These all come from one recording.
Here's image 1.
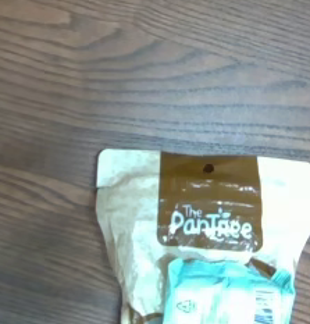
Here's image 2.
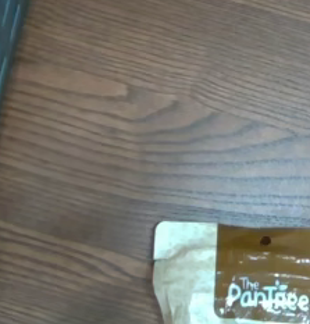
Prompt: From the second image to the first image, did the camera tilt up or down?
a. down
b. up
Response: a. down

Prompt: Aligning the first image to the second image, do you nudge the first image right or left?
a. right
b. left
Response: a. right

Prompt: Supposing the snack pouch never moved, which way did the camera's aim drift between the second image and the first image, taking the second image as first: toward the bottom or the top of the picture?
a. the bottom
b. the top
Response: a. the bottom

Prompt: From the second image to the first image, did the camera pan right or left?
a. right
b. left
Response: a. right

